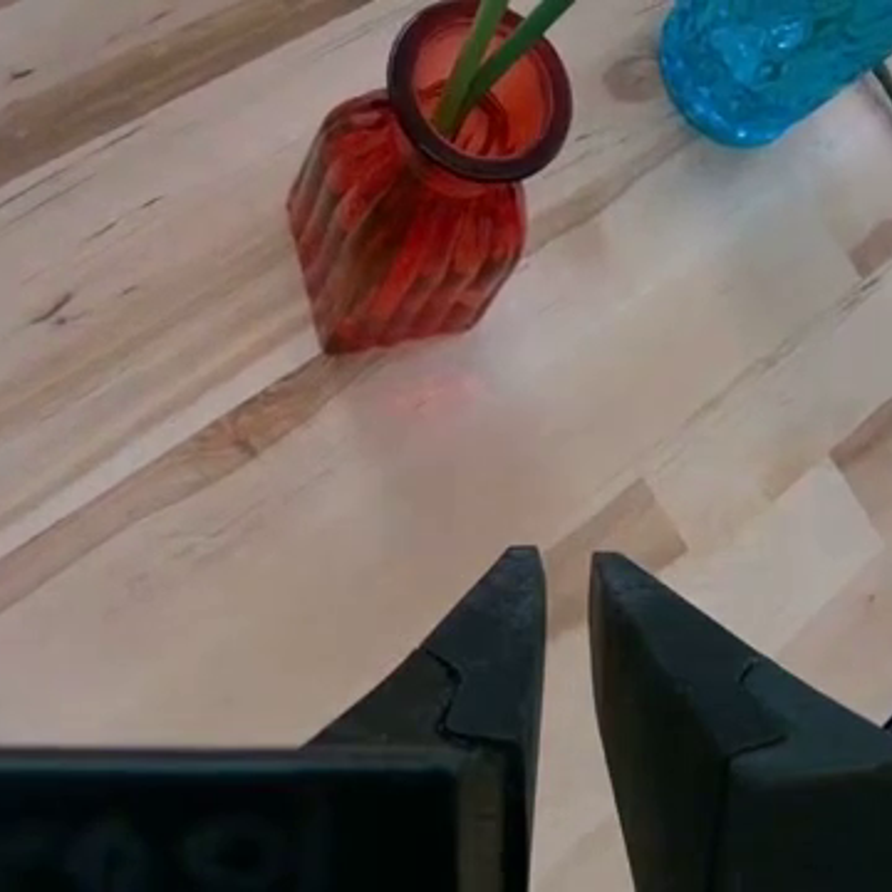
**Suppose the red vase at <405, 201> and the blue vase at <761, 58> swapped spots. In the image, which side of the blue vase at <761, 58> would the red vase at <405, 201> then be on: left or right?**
right

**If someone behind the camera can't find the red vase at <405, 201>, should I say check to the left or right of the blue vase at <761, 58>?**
left

